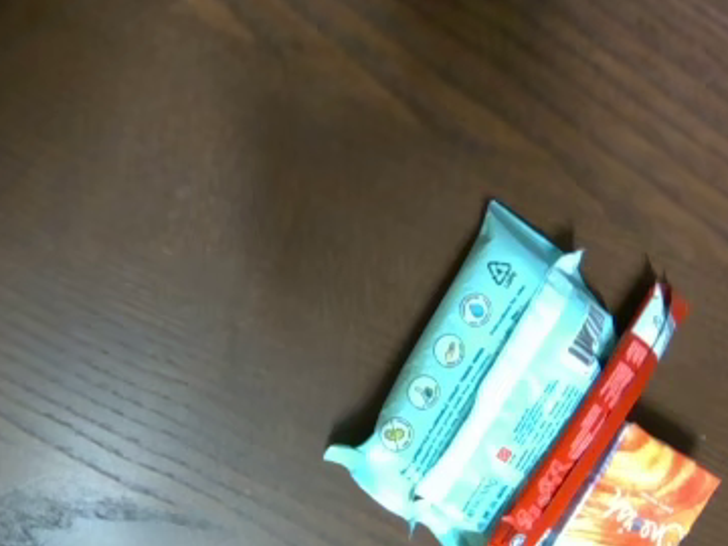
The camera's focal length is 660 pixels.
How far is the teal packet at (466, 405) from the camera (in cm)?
26.3
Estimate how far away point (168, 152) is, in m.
0.25
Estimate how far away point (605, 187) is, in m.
0.28
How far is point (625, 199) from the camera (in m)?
0.28
